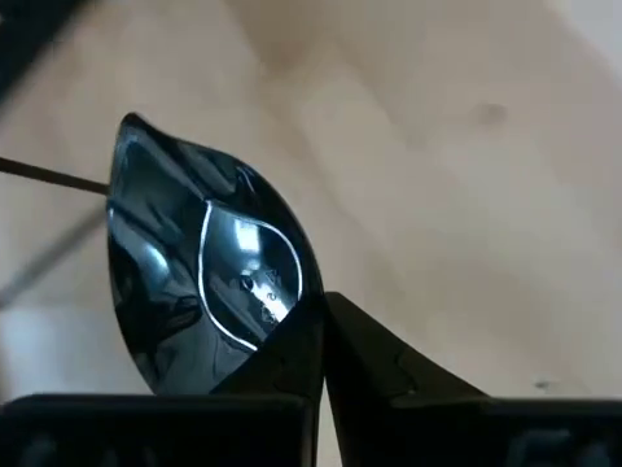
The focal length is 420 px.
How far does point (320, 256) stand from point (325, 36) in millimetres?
139

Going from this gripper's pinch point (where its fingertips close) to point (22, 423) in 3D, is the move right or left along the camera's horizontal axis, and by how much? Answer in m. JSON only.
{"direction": "left", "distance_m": 0.028}

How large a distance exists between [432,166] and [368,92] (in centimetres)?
6.0

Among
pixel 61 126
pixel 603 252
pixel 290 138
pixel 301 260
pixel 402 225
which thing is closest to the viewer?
pixel 301 260

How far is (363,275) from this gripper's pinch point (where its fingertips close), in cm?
13.6

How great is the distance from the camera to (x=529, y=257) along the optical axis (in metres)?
0.211

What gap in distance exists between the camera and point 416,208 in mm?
234

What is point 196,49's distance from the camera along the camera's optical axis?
0.310 metres

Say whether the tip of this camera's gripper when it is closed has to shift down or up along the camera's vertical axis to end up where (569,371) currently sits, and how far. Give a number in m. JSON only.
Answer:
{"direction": "down", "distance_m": 0.044}

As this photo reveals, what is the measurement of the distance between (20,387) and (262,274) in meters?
0.355

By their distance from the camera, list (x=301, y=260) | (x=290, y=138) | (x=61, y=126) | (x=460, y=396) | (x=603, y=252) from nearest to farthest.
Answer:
(x=460, y=396) → (x=301, y=260) → (x=603, y=252) → (x=290, y=138) → (x=61, y=126)

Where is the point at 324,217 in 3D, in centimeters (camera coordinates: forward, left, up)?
(25.6, -0.8, 1.0)

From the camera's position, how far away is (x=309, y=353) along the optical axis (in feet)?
0.234

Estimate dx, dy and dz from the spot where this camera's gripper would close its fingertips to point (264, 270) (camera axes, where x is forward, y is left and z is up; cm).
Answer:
(2.0, 1.8, 0.9)

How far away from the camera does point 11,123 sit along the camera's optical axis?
39.9 cm

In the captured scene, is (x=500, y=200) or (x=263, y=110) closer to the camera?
(x=500, y=200)

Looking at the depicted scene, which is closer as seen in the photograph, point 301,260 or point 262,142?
point 301,260

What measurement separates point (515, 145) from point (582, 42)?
0.057 m

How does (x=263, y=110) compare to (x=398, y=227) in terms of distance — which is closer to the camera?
(x=398, y=227)

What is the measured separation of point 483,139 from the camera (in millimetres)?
224

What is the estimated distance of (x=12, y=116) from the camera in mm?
399

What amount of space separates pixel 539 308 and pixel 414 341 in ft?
0.205

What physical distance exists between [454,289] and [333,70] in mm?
149

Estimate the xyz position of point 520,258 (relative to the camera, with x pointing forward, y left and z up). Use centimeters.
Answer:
(21.2, -10.3, -1.2)

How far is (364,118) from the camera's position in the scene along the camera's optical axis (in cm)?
25.2

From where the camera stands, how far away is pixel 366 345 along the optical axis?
76 millimetres

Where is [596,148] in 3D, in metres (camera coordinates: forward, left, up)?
(0.204, -0.134, 0.040)
